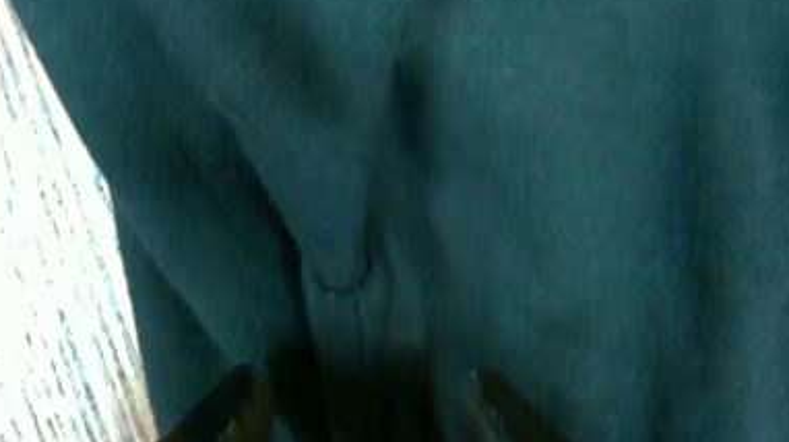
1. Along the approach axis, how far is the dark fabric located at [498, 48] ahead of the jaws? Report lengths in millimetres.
46
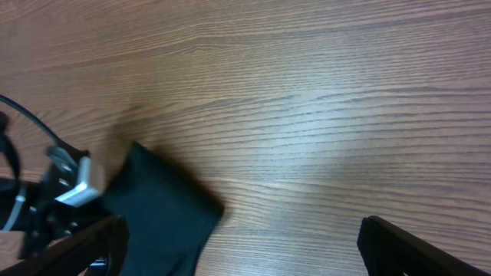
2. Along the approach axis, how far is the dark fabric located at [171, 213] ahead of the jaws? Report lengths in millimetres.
227
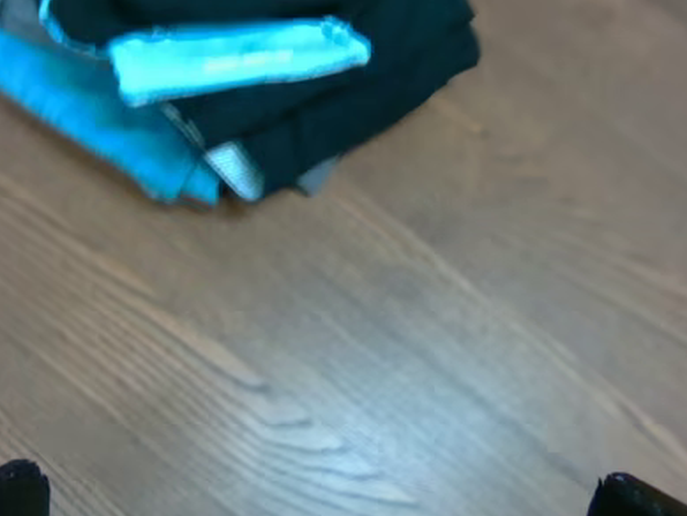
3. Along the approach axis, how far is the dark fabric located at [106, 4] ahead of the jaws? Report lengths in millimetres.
289
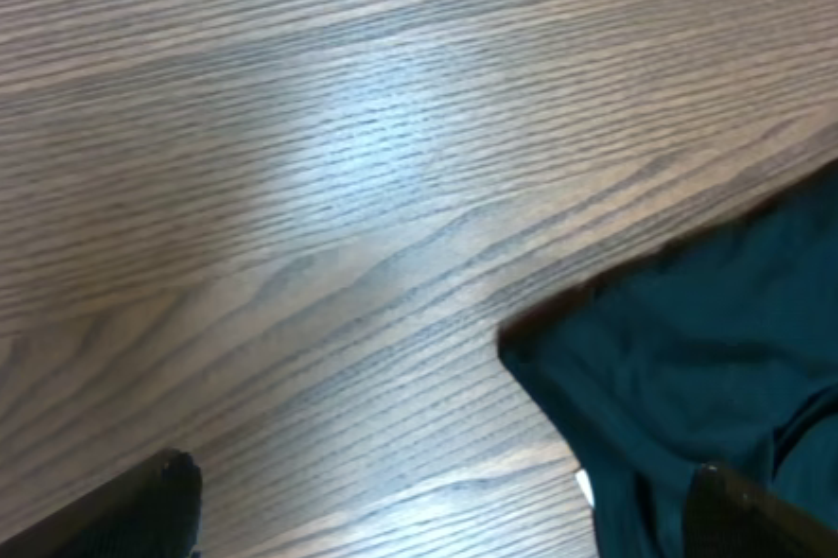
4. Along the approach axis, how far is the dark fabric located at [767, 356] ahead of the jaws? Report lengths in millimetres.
188
